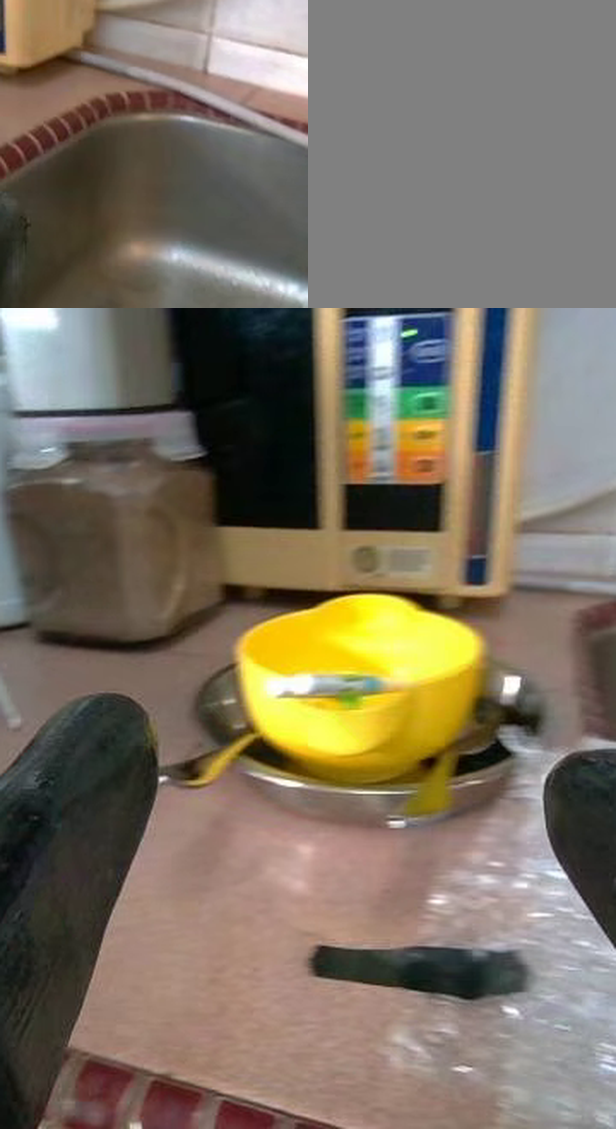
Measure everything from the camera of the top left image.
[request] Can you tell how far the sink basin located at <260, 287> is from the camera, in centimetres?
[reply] 54.2 centimetres.
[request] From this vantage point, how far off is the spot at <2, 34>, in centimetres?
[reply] 49.3 centimetres.
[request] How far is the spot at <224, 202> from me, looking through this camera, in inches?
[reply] 21.4 inches.
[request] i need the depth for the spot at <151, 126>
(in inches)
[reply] 20.9 inches.
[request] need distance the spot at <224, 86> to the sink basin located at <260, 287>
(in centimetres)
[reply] 18.6 centimetres.
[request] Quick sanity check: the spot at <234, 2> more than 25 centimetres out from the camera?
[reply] Yes.
